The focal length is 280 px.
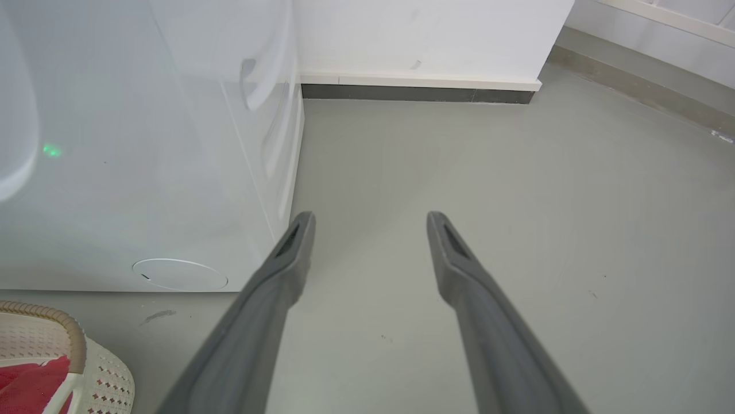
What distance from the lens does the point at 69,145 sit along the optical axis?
198 millimetres

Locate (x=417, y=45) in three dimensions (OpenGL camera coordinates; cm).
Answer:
(13.2, 41.0, -72.7)

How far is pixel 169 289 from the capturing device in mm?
409

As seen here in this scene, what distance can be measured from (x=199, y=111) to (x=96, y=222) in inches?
7.41

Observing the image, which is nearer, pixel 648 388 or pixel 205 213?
pixel 205 213

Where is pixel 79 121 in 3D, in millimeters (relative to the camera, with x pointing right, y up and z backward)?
(-194, 56, -183)

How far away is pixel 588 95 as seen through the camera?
924 mm

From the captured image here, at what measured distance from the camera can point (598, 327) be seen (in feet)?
1.454

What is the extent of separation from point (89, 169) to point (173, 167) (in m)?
0.068

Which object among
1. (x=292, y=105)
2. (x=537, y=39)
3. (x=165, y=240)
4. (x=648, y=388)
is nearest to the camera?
(x=165, y=240)

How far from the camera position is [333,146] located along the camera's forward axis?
0.706 metres

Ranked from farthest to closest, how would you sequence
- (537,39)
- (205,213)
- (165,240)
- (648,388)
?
(537,39), (648,388), (165,240), (205,213)

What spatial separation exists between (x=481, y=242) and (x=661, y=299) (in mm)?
326

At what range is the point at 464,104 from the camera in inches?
33.40

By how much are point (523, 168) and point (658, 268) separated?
0.320m

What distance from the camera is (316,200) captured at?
591 mm

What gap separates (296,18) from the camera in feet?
2.242

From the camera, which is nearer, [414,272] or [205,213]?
[205,213]

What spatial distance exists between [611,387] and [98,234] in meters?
0.688

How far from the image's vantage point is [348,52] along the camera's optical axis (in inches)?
29.43

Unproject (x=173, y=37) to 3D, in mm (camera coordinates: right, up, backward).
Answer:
(-114, 98, -162)

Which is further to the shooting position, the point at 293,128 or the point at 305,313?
the point at 293,128

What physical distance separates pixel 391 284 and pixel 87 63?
441 millimetres
